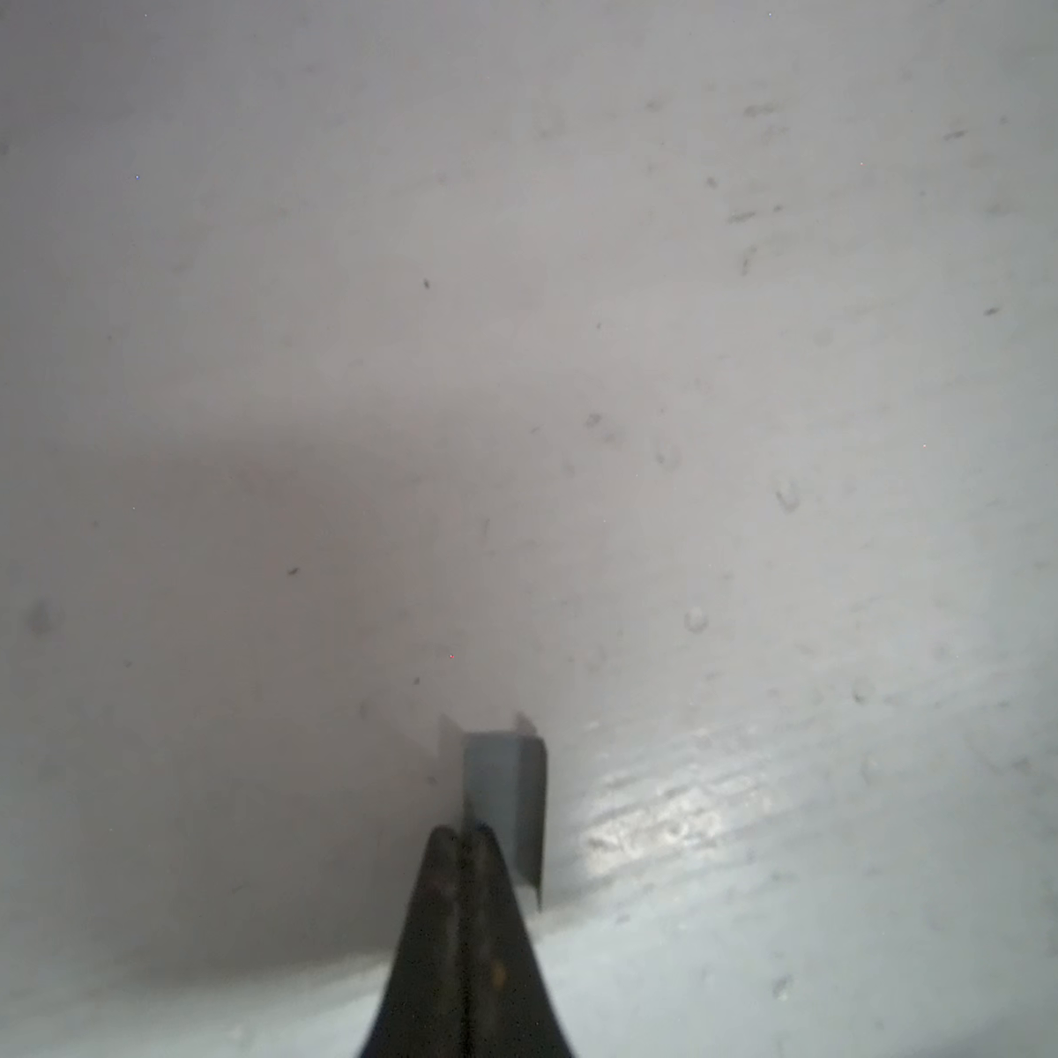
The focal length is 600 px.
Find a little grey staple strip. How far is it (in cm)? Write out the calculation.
Position in the image: (502, 789)
Endpoints: (462, 811), (546, 811)
Apparent span = 546 - 462 = 84 px
Real span: about 1.4 cm
Distance = focal length * real span / apparent span = 600 * 1.4 / 84 = 10.0 cm
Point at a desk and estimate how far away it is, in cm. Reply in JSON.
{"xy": [72, 367], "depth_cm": 8.7}
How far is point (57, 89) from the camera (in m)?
0.085
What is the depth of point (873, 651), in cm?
9.6
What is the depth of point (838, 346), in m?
0.093
